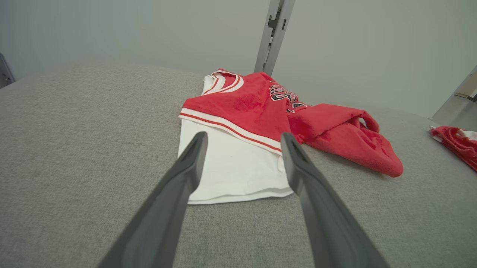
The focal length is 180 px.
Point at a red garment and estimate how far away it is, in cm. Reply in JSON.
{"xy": [259, 112], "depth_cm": 28.6}
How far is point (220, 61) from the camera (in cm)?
70.4
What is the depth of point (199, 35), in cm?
64.4
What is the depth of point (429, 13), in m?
0.63
